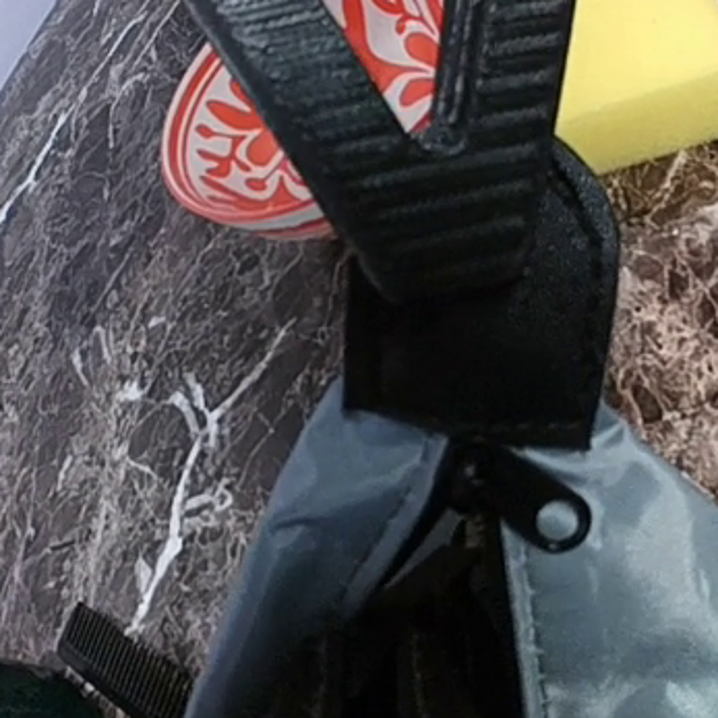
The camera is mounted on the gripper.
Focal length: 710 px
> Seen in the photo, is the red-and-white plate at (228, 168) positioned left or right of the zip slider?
left
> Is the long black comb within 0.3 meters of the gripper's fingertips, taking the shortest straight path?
yes
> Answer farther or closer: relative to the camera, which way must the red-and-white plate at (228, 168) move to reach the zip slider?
closer
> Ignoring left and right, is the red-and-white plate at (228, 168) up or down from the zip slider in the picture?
up
